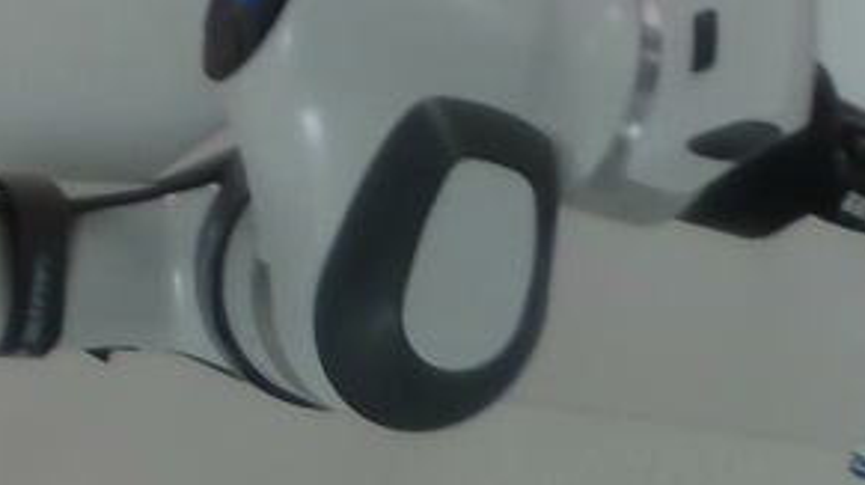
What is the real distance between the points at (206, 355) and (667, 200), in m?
0.184
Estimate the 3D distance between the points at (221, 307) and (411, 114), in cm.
11.5
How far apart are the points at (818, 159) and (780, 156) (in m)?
0.018
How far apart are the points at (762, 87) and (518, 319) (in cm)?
11.2
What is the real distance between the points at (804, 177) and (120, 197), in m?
0.255
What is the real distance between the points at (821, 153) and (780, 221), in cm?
3.1
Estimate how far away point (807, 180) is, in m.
0.682
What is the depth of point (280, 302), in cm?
60.6
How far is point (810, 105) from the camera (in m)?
0.676
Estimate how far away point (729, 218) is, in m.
0.691
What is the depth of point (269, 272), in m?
0.612
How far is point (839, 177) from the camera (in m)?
0.688
